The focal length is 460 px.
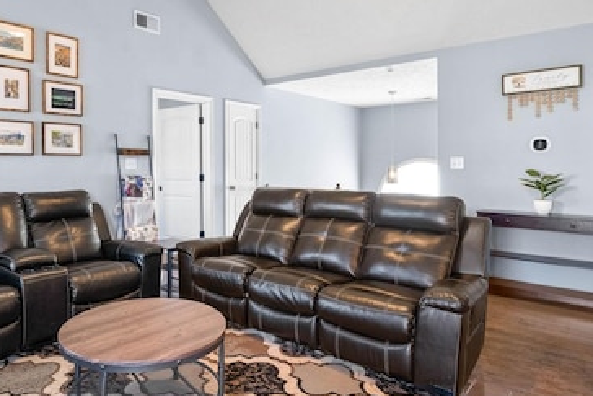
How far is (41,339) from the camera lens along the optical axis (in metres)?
2.88

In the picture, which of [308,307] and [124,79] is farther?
[124,79]

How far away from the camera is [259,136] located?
646 centimetres

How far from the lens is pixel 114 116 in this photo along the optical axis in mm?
4463

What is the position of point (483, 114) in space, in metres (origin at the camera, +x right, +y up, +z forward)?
(1.88, 0.88, 5.01)

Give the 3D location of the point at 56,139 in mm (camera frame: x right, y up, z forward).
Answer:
(-2259, 548, 3976)

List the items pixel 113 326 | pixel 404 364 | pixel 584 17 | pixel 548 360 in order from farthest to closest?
pixel 584 17
pixel 548 360
pixel 404 364
pixel 113 326

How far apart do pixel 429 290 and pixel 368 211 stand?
95cm

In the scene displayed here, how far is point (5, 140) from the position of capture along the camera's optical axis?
11.8ft

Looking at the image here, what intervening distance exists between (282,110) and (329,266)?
13.3 ft

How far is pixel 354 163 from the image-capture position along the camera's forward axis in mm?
9144

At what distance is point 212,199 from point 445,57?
313cm

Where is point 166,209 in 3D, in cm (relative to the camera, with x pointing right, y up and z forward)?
(-174, -14, 590)

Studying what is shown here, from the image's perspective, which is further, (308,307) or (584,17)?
(584,17)

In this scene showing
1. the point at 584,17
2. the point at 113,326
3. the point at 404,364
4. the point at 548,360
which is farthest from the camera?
the point at 584,17

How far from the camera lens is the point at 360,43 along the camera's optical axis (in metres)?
5.39

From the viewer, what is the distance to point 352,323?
278 centimetres

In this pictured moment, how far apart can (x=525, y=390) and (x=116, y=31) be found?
444 cm

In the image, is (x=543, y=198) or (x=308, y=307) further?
(x=543, y=198)

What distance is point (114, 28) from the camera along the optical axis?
4385 millimetres

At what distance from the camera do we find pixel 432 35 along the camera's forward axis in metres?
5.02

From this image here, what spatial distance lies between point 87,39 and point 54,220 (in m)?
1.84

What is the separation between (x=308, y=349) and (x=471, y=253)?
1.22 metres
